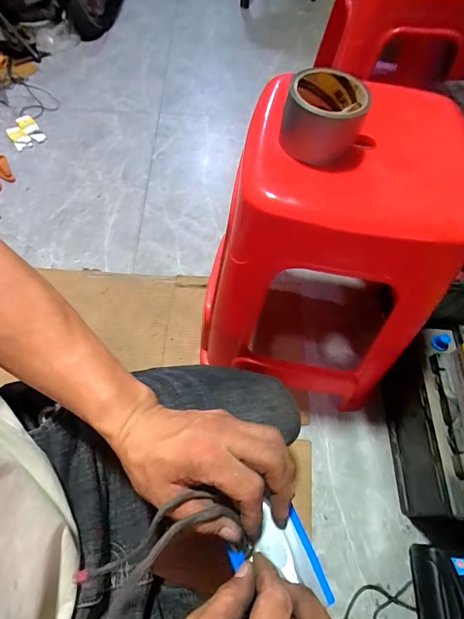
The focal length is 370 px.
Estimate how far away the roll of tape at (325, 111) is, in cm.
43.0
